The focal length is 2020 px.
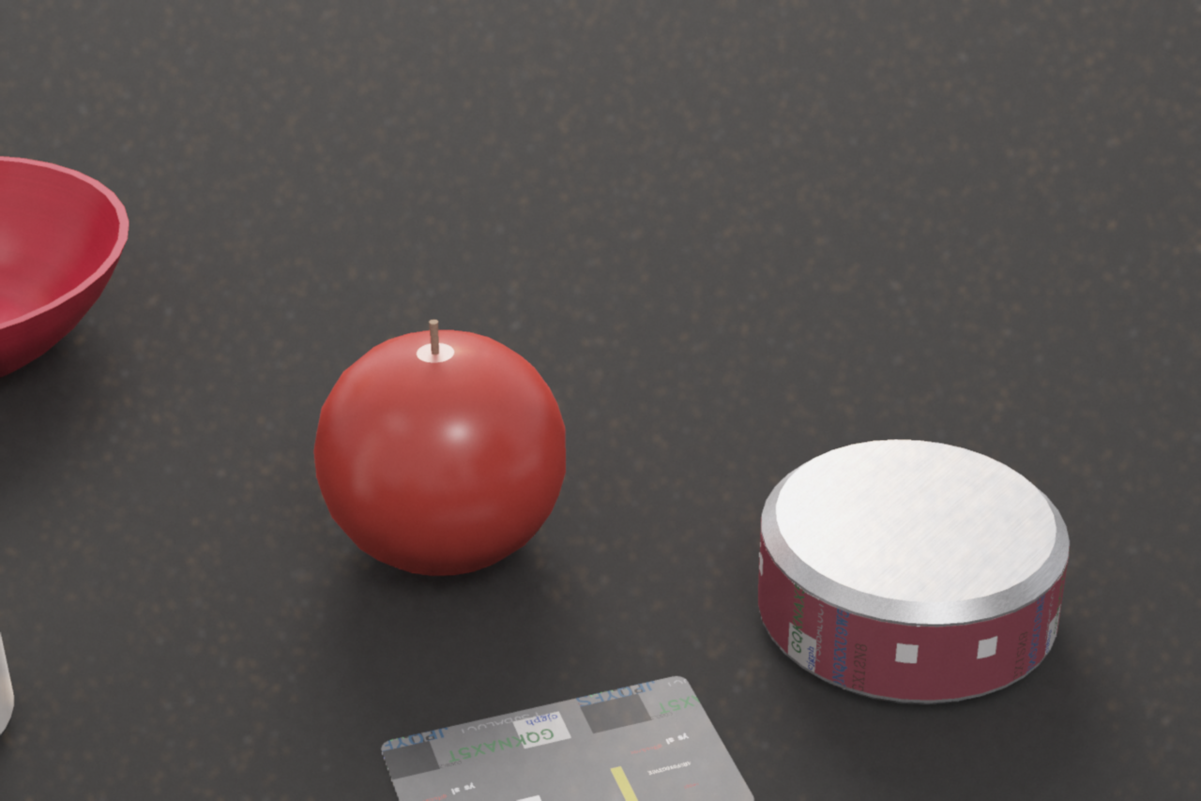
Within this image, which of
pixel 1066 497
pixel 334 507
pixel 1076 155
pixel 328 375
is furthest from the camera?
pixel 1076 155

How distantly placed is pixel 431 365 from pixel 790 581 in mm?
117

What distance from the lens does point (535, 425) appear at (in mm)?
569

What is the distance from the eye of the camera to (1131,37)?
3.091ft

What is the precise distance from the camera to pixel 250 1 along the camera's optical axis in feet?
3.243

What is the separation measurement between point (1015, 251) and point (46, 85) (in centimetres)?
43.7

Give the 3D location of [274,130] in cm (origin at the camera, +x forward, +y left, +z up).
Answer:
(86.1, 13.9, 11.5)

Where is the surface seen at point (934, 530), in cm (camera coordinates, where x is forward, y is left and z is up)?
(55.5, -9.2, -3.6)

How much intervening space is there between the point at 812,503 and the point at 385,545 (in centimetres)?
12.1

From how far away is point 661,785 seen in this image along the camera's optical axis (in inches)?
20.44

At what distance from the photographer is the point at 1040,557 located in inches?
21.41

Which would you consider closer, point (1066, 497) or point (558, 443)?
point (558, 443)

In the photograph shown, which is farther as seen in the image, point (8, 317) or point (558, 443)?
point (8, 317)

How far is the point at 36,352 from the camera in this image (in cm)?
67.0

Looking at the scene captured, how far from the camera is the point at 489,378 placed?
1.861ft

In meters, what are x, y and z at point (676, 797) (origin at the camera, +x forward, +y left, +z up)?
(0.515, -0.020, -0.102)

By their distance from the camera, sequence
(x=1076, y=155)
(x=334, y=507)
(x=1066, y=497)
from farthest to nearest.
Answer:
1. (x=1076, y=155)
2. (x=1066, y=497)
3. (x=334, y=507)

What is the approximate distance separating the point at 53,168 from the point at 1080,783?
0.432 m

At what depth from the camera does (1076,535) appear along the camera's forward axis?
2.006 feet

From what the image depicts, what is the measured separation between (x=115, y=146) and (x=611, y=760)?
0.432 m

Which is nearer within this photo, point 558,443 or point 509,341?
point 558,443

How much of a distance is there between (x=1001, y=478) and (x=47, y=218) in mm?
369

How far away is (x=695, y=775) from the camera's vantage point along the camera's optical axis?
522 mm
